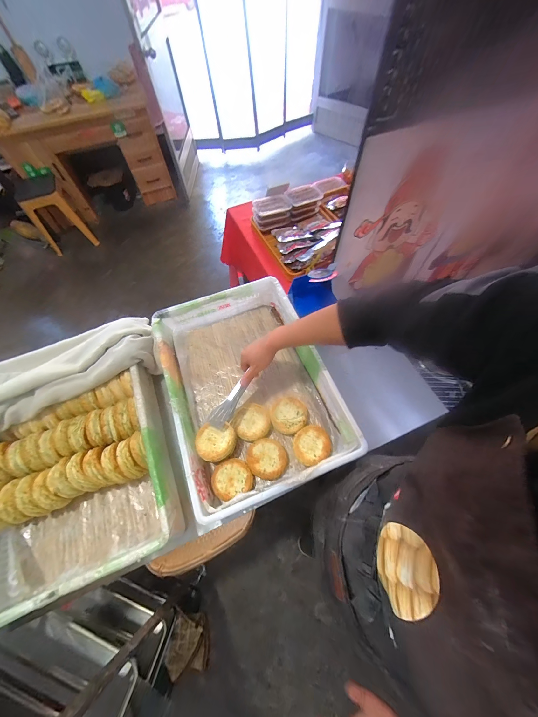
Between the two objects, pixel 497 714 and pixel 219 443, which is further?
pixel 219 443

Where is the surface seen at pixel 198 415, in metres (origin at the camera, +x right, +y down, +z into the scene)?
(-0.206, 0.167, 0.731)

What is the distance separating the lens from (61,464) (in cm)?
59.9

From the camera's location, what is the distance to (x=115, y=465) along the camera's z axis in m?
0.597

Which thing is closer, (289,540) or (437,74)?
(437,74)

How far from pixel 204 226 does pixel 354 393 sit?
2.127 metres

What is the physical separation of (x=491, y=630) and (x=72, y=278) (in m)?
2.895

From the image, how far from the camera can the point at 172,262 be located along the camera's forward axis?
198.5 centimetres

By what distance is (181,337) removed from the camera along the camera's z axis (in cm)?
83.5

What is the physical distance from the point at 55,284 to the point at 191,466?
2.528 meters

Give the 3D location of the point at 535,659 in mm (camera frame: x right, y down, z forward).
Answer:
(160, 180, 150)

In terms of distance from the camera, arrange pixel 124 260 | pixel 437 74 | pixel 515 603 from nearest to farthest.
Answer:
1. pixel 515 603
2. pixel 437 74
3. pixel 124 260

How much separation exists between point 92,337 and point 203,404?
0.355 metres

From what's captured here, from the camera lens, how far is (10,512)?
55.9cm

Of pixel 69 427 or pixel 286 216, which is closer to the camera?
pixel 69 427

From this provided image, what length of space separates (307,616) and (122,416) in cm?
130.5

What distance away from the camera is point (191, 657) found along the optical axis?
91.9 centimetres

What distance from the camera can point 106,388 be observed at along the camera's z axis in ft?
2.244

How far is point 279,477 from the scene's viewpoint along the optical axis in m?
0.654

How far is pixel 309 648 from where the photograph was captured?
44.63 inches

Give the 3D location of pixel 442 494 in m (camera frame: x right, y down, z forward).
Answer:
(0.165, 0.129, 0.238)

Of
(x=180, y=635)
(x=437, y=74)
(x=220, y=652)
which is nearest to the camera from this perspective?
(x=437, y=74)

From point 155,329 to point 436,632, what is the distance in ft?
2.547
